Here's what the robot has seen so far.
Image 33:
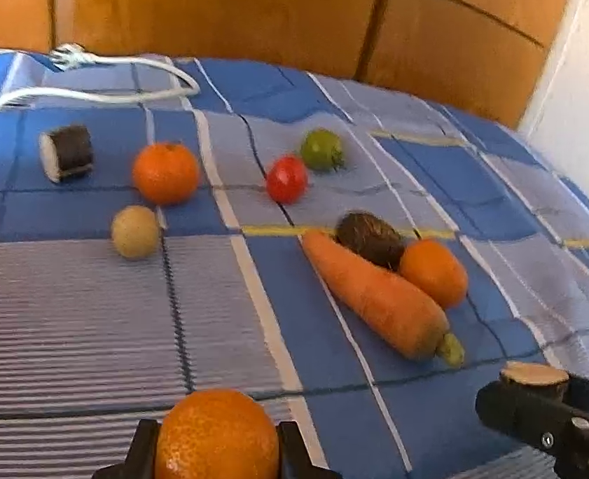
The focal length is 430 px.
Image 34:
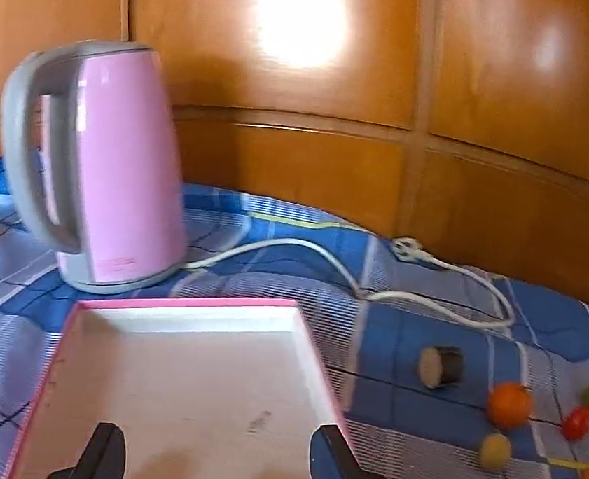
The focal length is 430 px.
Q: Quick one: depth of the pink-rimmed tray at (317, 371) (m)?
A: Somewhere near 0.281 metres.
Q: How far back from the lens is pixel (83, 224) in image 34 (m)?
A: Maybe 0.353 metres.
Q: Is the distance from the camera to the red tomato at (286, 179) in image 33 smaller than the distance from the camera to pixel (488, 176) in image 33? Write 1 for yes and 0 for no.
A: 1
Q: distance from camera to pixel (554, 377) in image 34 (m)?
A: Pixel (554, 377) in image 34 sits about 0.348 metres away.
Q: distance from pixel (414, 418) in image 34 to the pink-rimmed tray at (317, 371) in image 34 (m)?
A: They're about 0.086 metres apart.
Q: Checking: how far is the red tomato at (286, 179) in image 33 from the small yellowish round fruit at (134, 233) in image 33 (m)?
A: ~0.105 metres
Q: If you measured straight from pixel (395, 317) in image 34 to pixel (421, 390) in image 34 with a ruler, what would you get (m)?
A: The distance is about 0.076 metres.
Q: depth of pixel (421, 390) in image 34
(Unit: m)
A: Close to 0.320 metres.
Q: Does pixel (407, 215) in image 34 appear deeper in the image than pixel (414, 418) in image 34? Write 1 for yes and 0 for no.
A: 1
